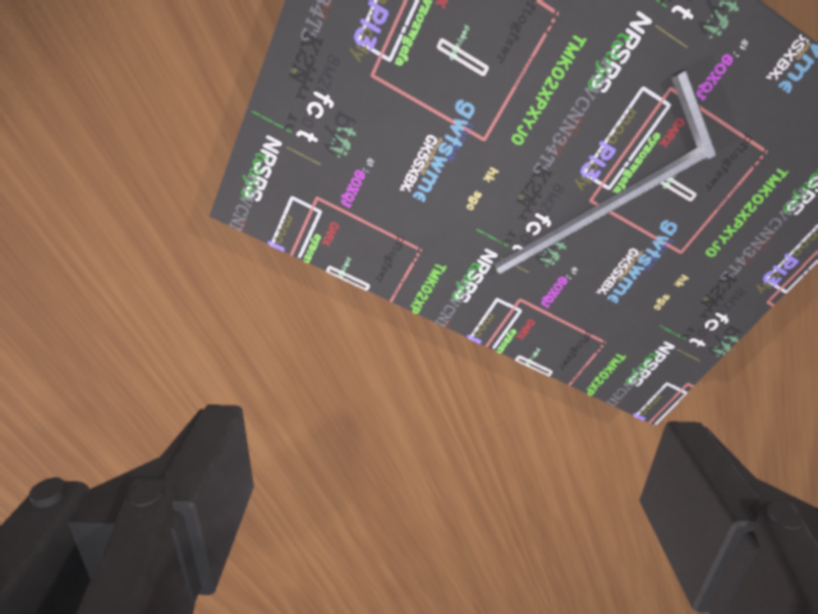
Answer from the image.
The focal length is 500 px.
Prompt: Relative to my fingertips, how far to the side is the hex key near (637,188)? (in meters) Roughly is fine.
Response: right 0.06m

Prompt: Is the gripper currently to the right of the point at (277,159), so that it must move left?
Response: yep

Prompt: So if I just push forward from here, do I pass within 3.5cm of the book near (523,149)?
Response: nope

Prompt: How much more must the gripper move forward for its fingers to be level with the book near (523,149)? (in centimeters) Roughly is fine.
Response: about 7cm

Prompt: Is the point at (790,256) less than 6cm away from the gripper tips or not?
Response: nope

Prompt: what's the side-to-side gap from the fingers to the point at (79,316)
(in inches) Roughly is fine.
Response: left 5in

